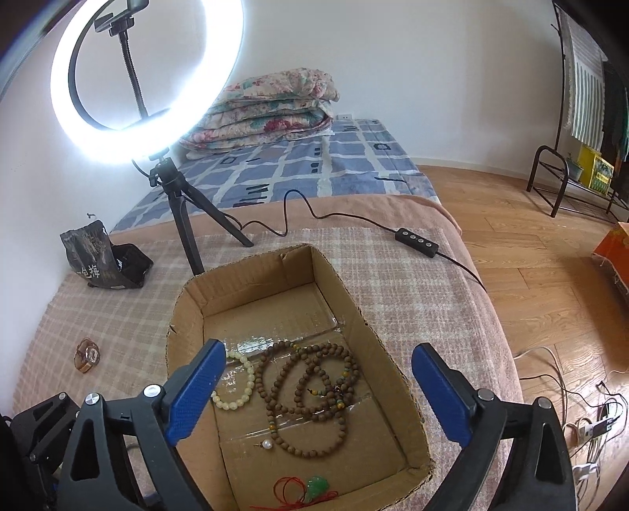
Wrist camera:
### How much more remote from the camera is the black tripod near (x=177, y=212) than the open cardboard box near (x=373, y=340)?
Approximately 7.8 cm.

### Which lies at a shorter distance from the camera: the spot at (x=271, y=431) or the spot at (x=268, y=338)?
The spot at (x=271, y=431).

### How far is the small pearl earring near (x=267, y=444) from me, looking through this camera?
Approximately 17.4 cm.

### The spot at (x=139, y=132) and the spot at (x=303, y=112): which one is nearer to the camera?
The spot at (x=139, y=132).

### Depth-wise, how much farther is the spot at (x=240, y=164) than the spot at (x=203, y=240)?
Approximately 33.7 cm.

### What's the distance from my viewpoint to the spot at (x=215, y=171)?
Approximately 74.7 cm.

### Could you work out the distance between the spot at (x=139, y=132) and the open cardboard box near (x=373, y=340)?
Approximately 31.7 cm.

